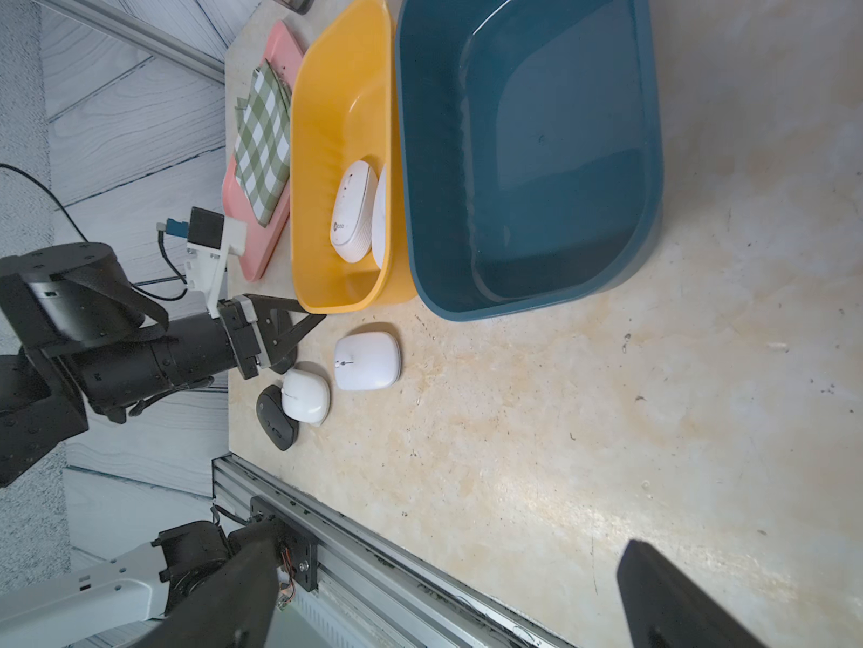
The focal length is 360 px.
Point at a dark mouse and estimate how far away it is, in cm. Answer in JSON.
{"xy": [280, 426], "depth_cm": 49.9}
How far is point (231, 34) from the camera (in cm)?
63.3
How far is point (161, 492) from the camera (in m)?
0.684
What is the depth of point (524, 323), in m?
0.275
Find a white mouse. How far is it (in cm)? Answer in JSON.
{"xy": [366, 352], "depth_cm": 38.2}
